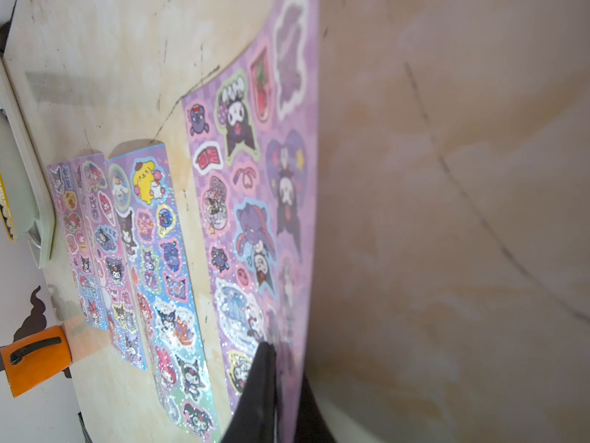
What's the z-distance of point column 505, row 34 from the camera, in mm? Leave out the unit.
46
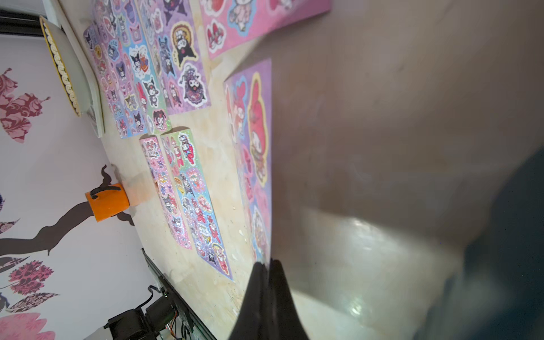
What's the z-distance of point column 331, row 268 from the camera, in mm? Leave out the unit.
113
